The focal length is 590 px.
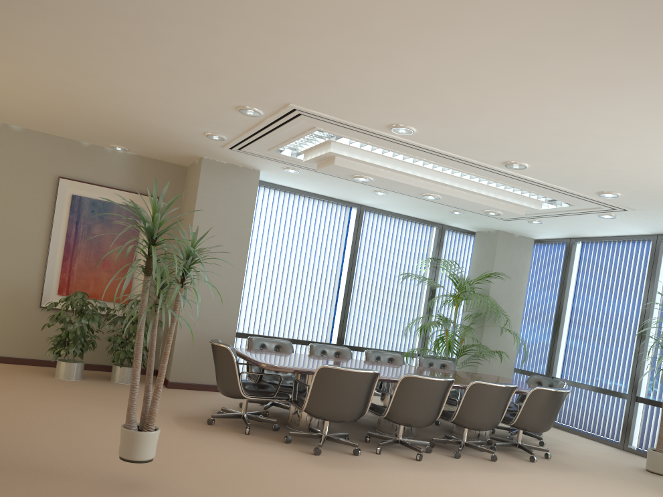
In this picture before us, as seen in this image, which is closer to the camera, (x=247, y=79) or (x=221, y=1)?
(x=221, y=1)

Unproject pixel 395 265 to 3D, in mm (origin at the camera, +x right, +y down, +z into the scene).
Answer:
(1081, 287, 9953)

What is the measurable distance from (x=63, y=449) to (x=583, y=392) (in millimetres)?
7470

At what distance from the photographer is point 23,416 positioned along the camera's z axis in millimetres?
5141

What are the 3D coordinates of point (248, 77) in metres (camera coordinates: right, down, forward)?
(-0.64, -1.31, 4.71)

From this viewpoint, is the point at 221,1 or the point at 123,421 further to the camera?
the point at 123,421

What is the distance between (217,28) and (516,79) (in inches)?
77.3

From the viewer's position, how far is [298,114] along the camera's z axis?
5.37 meters

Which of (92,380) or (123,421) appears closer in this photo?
(123,421)

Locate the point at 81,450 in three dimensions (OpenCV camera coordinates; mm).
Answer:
(-1929, 1557, 4418)

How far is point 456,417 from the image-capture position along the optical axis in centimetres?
608

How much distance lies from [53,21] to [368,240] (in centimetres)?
621

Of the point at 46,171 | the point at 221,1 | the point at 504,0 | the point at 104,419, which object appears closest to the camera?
the point at 504,0

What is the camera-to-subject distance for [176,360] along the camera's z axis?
24.9 feet

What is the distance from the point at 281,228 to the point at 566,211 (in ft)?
13.2

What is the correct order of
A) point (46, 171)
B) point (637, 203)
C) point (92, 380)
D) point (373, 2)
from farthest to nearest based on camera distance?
point (46, 171), point (92, 380), point (637, 203), point (373, 2)

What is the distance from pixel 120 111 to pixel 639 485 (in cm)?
668

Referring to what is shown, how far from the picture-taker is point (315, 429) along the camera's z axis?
5.86 meters

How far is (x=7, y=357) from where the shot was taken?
7550 mm

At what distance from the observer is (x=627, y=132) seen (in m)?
4.62

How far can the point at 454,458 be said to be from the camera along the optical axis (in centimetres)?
599

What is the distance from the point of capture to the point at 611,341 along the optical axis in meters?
8.69

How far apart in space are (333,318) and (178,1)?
6.43 m
